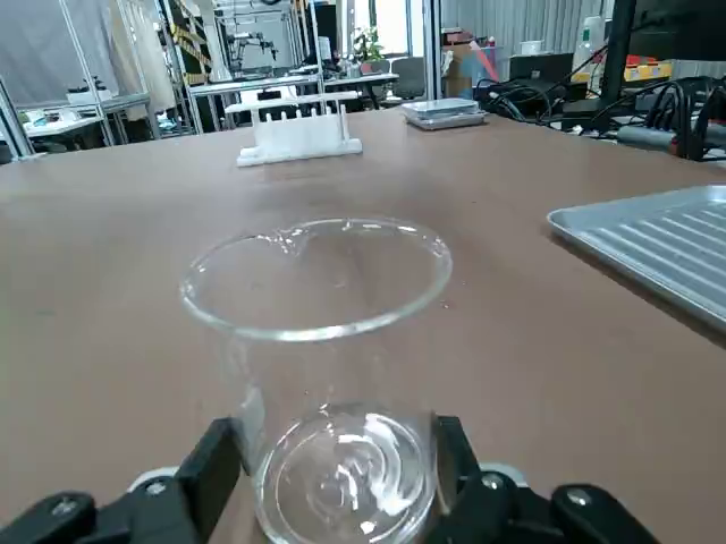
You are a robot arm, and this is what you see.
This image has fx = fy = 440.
[request] Would the ribbed metal tray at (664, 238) remain out ahead of the end effector after it moves 8.6 cm forward? Answer yes or no.
[reply] Yes.
[request] How far does the ribbed metal tray sit to either side of the jaws, in cm? Roughly is fine. Use signs: + is left.
[reply] -24
[request] For the ribbed metal tray, give the up-or-down offset from the gripper's boresight in the wrist image. Answer in cm. Roughly is fine. Positive means down.
[reply] -6
